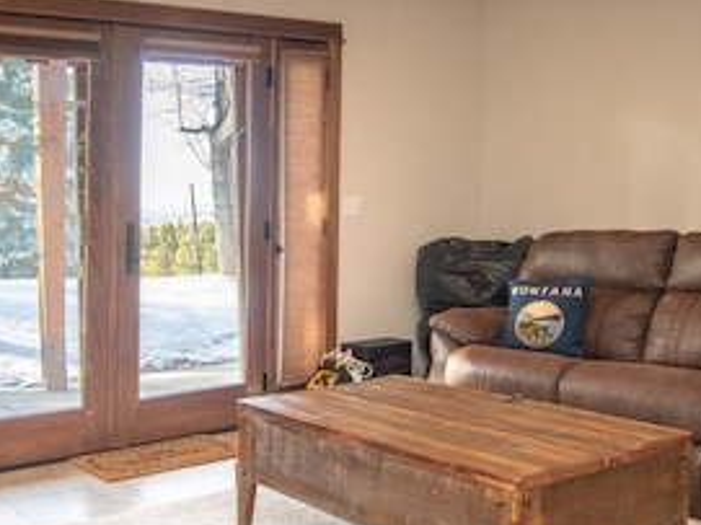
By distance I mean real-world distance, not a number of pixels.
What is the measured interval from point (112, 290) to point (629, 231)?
2.67 m

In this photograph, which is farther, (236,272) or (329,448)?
(236,272)

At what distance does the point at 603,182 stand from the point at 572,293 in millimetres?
1087

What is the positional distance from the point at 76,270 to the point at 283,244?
47.2 inches

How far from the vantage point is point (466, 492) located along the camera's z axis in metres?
2.37

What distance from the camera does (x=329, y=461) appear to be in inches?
110

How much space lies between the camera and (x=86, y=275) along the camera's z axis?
4304 millimetres

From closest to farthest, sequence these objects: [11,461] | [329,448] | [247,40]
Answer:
[329,448]
[11,461]
[247,40]

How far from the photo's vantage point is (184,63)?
4.66m

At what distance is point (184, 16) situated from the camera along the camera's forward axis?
4543mm

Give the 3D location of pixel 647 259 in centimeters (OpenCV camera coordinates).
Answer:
(142, -1, 459)

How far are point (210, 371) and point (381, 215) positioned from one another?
4.64ft

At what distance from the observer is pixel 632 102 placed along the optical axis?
5.24 m

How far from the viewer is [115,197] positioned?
4.36 meters

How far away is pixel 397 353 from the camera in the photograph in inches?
207

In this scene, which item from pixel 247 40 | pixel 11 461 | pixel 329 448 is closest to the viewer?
pixel 329 448

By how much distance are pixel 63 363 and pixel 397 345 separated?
1890mm

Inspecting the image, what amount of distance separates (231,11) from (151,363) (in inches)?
73.4

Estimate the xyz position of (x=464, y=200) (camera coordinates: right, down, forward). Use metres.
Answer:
(0.71, -0.39, 5.91)

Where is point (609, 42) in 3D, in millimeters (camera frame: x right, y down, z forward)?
(1431, -1230, 5318)

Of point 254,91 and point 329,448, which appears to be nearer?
point 329,448

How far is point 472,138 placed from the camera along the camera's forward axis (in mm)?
5953

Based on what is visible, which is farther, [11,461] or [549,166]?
[549,166]
